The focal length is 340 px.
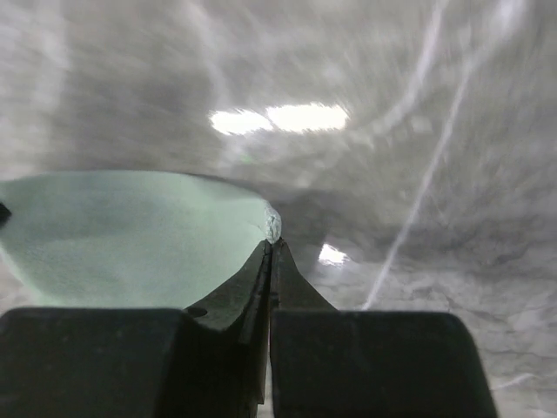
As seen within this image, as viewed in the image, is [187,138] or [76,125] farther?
[76,125]

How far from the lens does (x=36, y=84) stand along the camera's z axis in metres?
0.24

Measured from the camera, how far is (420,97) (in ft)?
0.53

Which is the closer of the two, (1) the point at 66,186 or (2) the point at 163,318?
(2) the point at 163,318

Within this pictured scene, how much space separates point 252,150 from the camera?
0.20 m

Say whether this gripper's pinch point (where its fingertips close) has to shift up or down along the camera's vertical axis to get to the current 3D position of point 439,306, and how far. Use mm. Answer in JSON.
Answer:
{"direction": "down", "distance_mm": 33}

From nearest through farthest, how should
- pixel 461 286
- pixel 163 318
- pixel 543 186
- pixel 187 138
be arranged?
1. pixel 163 318
2. pixel 543 186
3. pixel 461 286
4. pixel 187 138

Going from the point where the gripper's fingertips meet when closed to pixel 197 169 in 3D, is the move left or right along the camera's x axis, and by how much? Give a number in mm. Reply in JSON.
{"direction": "left", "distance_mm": 48}

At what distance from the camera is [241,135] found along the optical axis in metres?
0.20

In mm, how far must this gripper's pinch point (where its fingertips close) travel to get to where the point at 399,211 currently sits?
70

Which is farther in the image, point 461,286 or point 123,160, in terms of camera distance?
point 123,160

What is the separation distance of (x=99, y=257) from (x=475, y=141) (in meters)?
0.25

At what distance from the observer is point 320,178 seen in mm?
185

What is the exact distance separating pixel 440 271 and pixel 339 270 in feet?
0.17

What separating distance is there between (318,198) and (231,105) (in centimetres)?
7.2

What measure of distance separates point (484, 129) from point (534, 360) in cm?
11.6

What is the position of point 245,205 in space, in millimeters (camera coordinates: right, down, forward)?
(-23, -2, 203)

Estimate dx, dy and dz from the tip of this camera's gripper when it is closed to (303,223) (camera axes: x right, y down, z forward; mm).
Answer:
(16, -10, 45)

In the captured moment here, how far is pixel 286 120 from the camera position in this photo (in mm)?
185

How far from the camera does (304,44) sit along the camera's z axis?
17.4 centimetres

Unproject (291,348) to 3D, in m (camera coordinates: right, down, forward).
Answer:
(0.001, 0.013, 0.032)

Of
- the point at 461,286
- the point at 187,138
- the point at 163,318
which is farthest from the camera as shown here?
the point at 187,138

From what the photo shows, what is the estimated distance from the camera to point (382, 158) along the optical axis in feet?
0.56

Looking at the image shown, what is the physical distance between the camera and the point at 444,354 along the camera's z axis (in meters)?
0.03

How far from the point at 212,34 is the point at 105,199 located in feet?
0.44

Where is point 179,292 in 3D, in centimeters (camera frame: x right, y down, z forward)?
(-7.3, 5.8, 23.5)
